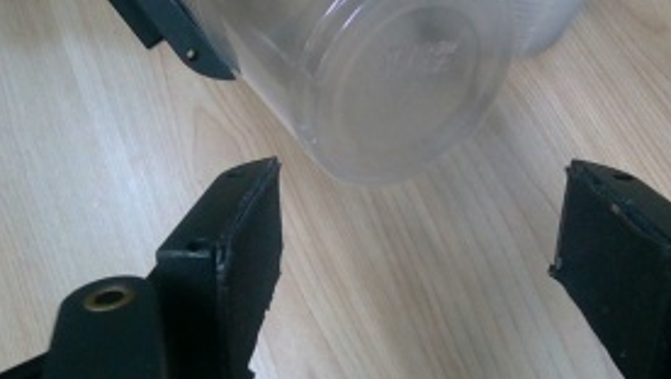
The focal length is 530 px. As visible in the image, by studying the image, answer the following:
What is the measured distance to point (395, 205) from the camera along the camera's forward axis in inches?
9.18

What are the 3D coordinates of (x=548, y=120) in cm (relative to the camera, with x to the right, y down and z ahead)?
(10.0, -3.2, 24.1)

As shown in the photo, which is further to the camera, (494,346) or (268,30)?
(494,346)

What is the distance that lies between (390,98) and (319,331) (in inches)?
5.49

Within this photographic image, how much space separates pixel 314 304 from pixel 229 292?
0.507 ft

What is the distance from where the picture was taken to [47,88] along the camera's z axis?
253 mm

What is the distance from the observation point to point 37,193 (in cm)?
24.1

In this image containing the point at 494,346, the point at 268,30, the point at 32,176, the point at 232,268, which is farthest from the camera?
the point at 32,176

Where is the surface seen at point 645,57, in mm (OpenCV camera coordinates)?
(152, -65, 247)

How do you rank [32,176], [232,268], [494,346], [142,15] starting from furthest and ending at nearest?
[32,176] > [494,346] > [142,15] > [232,268]

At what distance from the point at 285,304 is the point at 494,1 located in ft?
0.520

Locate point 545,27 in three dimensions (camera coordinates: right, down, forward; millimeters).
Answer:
(92, -71, 223)

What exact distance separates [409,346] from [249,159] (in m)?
0.107

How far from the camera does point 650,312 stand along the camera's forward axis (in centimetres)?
7.2

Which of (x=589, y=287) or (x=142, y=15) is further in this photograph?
(x=142, y=15)

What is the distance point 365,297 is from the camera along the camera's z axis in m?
0.224

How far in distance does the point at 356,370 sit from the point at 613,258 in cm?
15.3

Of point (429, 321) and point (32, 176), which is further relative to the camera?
point (32, 176)

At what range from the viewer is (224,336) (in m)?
0.073

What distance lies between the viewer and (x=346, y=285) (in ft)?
0.739

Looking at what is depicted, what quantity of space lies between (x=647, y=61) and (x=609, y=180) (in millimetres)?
200

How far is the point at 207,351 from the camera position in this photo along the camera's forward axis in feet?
0.243

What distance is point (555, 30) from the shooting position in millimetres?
230
